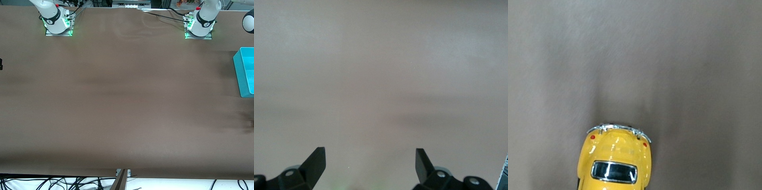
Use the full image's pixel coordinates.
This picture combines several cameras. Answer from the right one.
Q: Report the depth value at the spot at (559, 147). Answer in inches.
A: 6.7
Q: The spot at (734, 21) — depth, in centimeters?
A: 17.2
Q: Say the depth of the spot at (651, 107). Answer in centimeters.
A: 17.2
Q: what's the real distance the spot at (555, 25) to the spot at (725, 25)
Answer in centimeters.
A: 10.9
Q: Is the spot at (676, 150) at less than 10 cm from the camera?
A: No.
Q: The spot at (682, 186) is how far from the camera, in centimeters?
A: 17.7
